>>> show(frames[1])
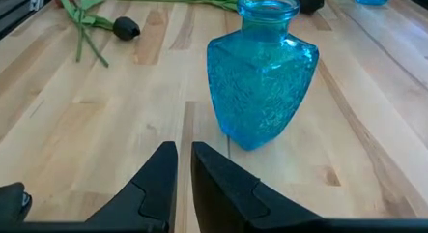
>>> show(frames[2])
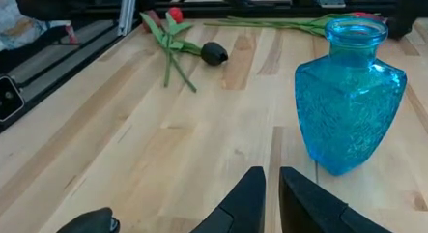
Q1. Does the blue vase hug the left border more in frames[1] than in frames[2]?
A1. yes

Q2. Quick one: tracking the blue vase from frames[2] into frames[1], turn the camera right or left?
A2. left

